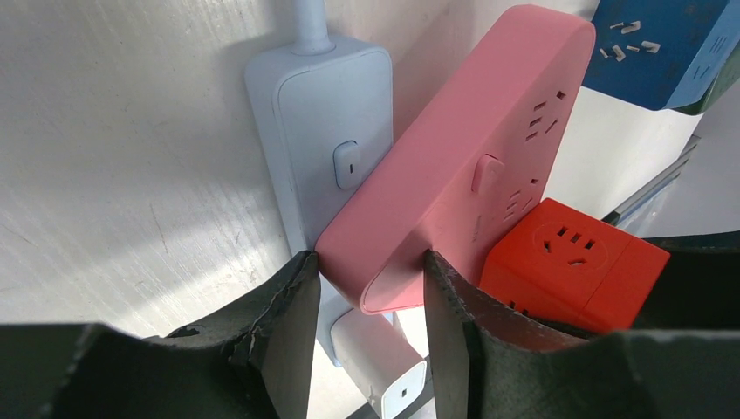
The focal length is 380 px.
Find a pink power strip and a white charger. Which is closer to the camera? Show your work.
Pink power strip: at (454, 166), depth ≈ 12.6 cm
White charger: at (388, 371), depth ≈ 17.4 cm
Depths: 12.6 < 17.4
Answer: pink power strip
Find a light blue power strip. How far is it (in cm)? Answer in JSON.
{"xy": [318, 131], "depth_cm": 11.7}
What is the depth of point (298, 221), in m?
0.135
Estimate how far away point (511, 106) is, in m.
0.123
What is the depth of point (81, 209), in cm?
11.2
